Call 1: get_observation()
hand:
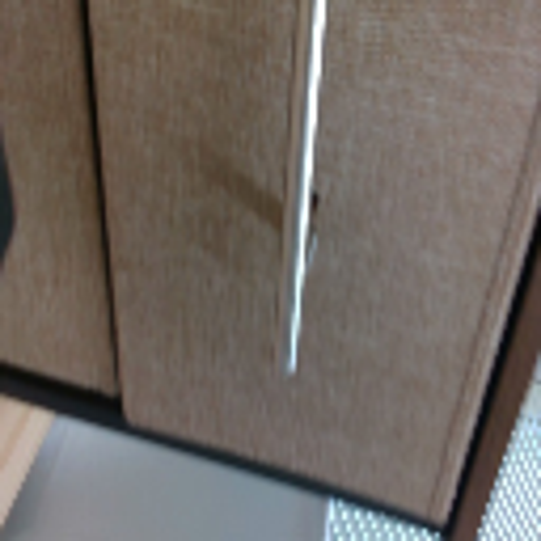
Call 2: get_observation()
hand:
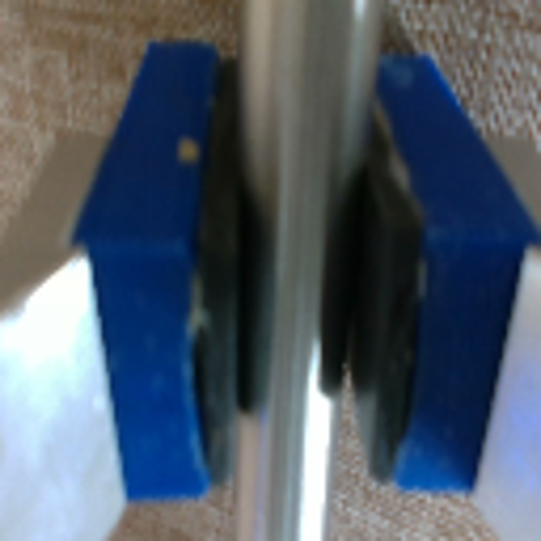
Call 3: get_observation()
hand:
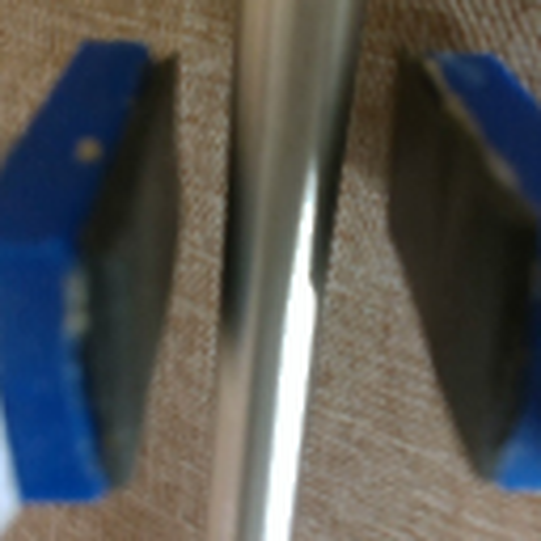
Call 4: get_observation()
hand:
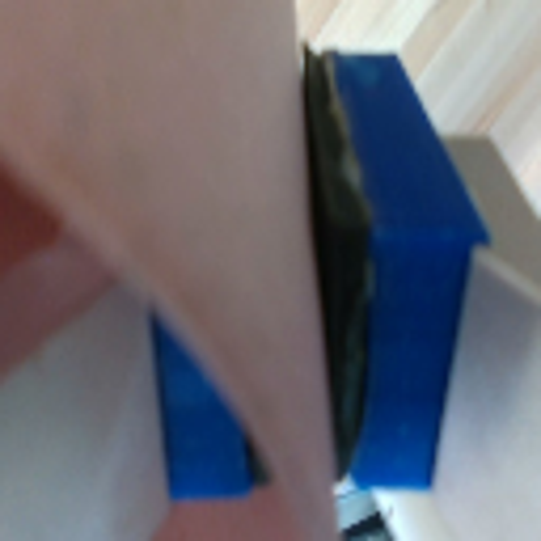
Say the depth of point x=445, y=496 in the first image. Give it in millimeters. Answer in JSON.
{"result_mm": 279}
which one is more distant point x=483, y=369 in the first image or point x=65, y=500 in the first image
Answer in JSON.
{"result": "point x=65, y=500 in the first image"}
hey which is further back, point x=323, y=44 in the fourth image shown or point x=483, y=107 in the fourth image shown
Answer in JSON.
{"result": "point x=483, y=107 in the fourth image shown"}
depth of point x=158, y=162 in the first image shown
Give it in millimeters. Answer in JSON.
{"result_mm": 243}
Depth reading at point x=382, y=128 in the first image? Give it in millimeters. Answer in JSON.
{"result_mm": 212}
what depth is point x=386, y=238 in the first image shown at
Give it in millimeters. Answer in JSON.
{"result_mm": 230}
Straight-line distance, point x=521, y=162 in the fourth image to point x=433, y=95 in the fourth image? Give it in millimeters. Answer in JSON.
{"result_mm": 142}
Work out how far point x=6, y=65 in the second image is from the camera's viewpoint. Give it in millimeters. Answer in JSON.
{"result_mm": 140}
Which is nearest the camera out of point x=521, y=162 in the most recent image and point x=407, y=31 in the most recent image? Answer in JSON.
{"result": "point x=407, y=31 in the most recent image"}
